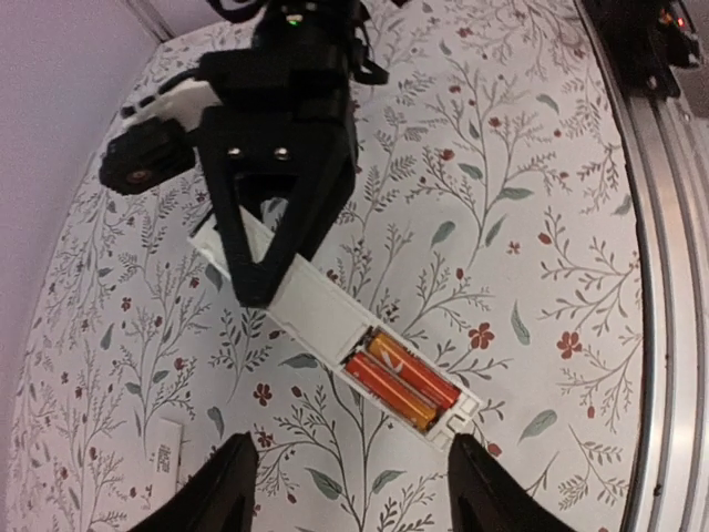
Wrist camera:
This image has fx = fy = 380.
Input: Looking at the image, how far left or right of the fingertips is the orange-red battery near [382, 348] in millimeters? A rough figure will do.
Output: right 12 mm
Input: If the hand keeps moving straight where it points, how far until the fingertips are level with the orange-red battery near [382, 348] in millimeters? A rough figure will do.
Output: approximately 59 mm
